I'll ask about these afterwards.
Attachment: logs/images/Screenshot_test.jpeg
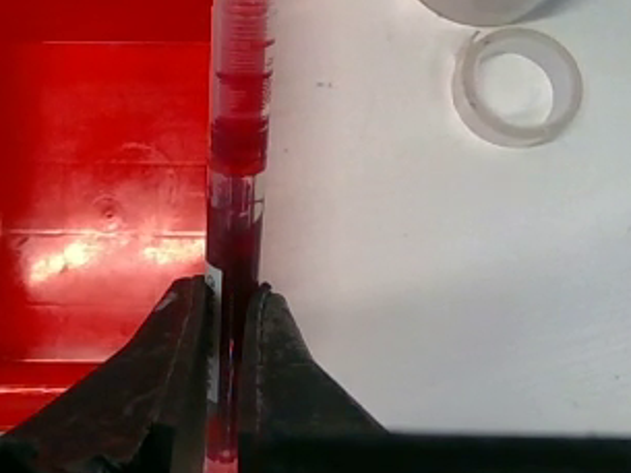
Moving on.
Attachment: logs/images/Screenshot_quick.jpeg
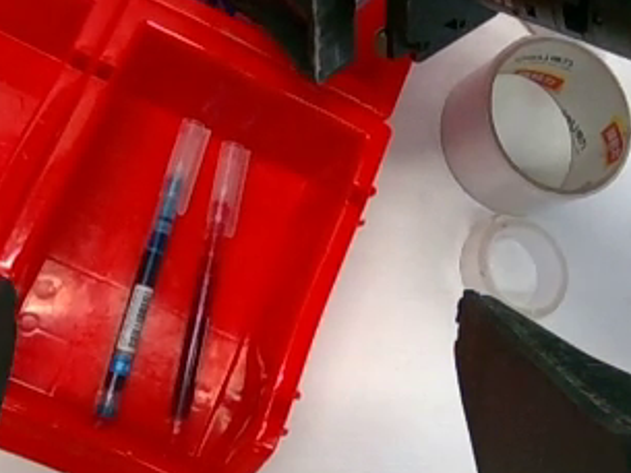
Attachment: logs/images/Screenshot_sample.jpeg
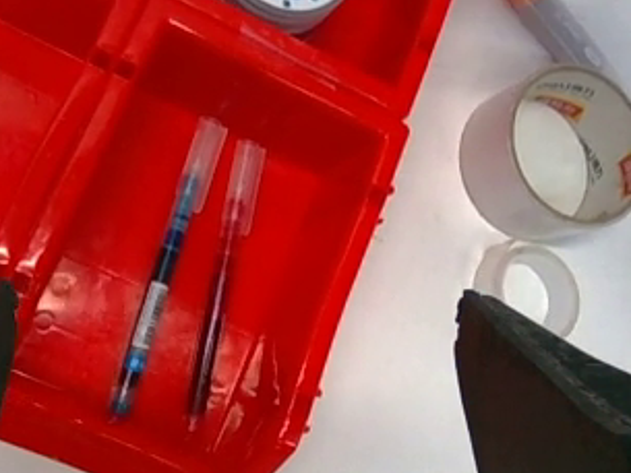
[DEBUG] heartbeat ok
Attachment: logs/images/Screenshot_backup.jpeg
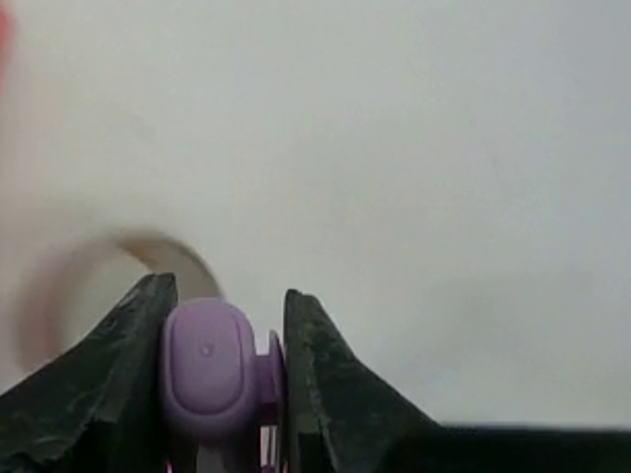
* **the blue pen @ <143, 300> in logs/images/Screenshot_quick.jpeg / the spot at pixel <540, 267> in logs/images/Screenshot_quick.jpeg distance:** 20 centimetres.
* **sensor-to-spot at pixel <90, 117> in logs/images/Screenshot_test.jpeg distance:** 35 centimetres.
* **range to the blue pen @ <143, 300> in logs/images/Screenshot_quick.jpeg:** 36 centimetres.
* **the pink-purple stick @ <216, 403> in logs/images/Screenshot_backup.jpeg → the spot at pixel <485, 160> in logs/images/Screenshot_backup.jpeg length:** 49 centimetres.
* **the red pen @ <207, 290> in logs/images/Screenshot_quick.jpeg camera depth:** 37 centimetres.
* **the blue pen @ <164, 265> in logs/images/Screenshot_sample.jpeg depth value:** 36 centimetres.
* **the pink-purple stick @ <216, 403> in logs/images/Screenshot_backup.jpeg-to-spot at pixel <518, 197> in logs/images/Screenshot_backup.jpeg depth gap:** 49 centimetres.
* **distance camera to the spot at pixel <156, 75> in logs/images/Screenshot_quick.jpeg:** 35 centimetres.
